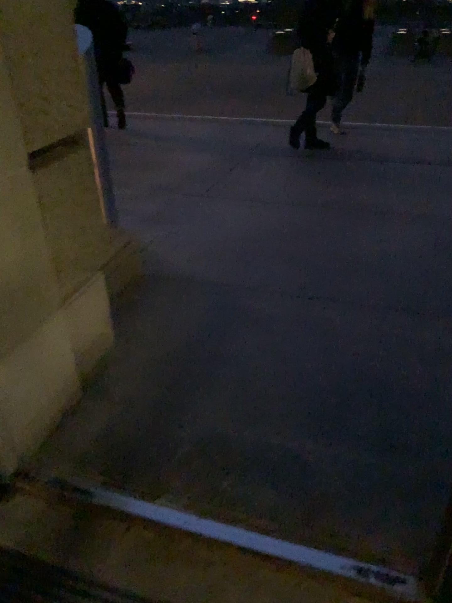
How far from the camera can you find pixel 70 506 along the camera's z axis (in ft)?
5.43

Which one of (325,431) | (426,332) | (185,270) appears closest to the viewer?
(325,431)

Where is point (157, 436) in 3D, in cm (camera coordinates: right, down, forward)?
(-25, 52, 187)

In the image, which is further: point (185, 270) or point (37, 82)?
point (185, 270)

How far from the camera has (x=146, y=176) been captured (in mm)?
4730

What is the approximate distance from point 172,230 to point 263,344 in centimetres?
152

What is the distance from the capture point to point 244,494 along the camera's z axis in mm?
1629

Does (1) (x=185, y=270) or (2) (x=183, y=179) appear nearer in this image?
(1) (x=185, y=270)

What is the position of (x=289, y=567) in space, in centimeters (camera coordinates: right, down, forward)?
(19, 79, 146)

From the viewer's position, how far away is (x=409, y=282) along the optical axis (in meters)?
2.84

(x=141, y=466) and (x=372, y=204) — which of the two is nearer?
(x=141, y=466)

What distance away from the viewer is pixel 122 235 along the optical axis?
2574 mm

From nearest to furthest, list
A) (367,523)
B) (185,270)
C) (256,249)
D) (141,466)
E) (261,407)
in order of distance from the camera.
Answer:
(367,523) < (141,466) < (261,407) < (185,270) < (256,249)

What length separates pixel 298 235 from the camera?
11.4 ft

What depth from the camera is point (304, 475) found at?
168 cm

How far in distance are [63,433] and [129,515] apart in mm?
440

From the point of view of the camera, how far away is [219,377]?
85.4 inches

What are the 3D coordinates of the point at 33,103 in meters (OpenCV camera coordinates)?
(-0.58, -0.58, 1.51)

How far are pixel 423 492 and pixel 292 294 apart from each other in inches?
53.2

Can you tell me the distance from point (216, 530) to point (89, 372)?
0.86 m

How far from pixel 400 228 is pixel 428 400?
1798 millimetres

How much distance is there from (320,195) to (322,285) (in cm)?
153

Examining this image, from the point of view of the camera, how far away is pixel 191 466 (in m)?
1.74
